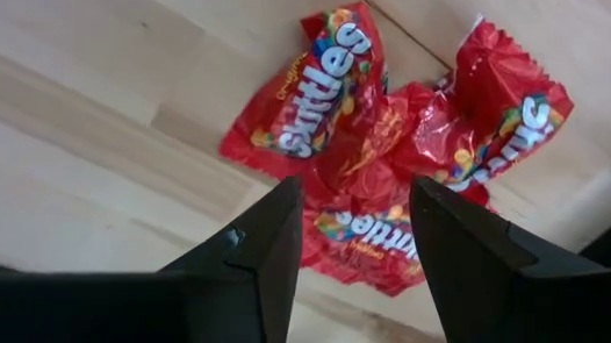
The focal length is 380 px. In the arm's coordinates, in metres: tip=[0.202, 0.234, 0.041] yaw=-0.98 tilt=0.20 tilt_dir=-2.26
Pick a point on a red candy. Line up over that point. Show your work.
Red candy: at (323, 129)
Going straight down, the gripper lands at: (357, 152)
Error right in the image ≈ -0.011 m
Error up in the image ≈ 0.001 m
Image right, in the arm's axes = (cos(yaw), sin(yaw)) = (cos(-0.98), sin(-0.98)) = (0.557, -0.830)
Image up, in the arm's axes = (-sin(yaw), cos(yaw)) = (0.830, 0.557)
Move = error right × image right + error up × image up = -0.011 × (0.557, -0.830) + 0.001 × (0.830, 0.557) = (-0.005, 0.010) m
Goal = tip + move = (0.202, 0.234) + (-0.005, 0.010) = (0.197, 0.244) m
Length of the move = √((-0.005)² + 0.010²) = 0.011 m
Lined up before moving (within 0.02 m)? 0.011 < 0.02, so yes
